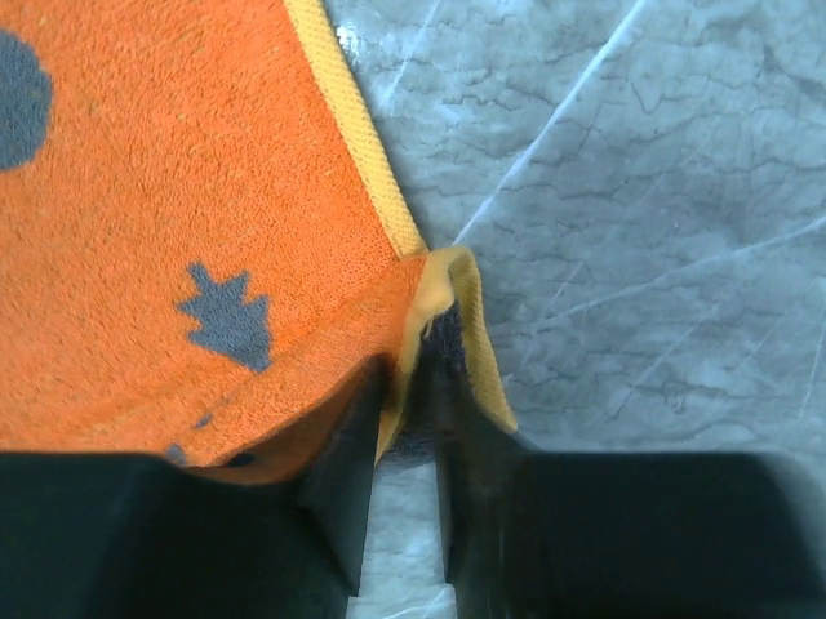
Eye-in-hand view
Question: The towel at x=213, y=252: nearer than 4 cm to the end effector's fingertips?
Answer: no

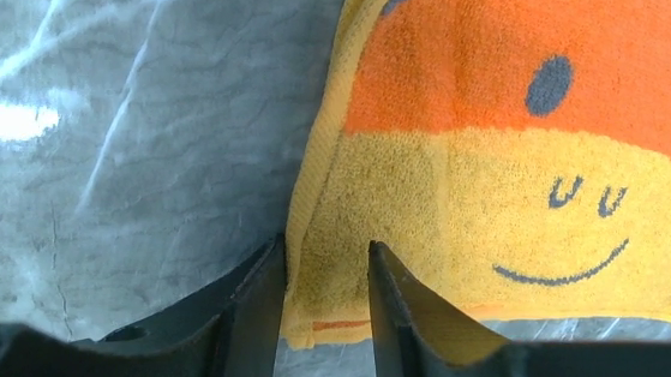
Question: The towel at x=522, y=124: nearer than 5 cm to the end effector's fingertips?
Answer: no

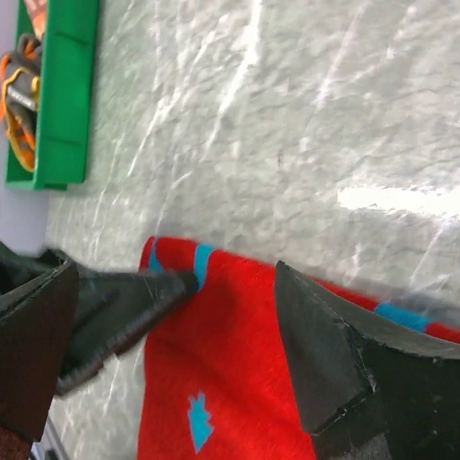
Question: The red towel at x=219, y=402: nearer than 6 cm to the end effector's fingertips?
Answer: no

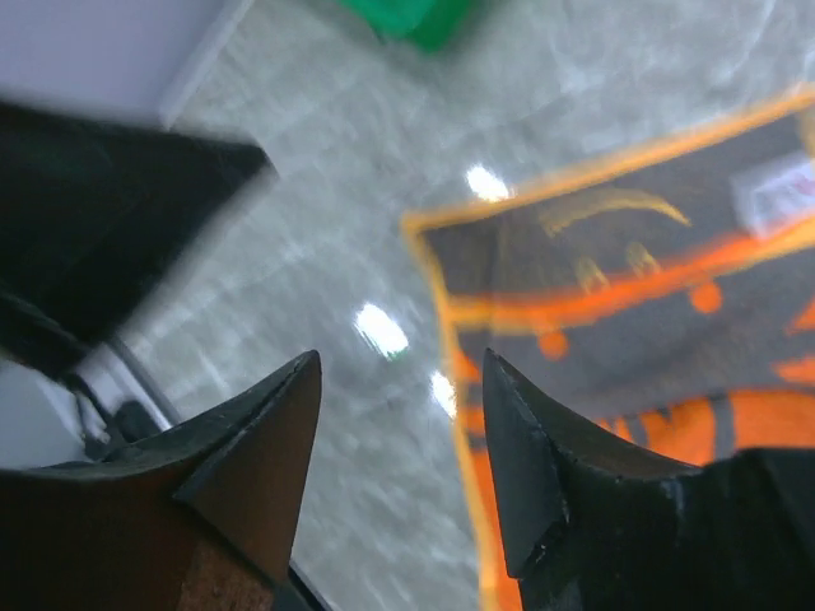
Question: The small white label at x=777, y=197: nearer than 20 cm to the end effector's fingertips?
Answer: no

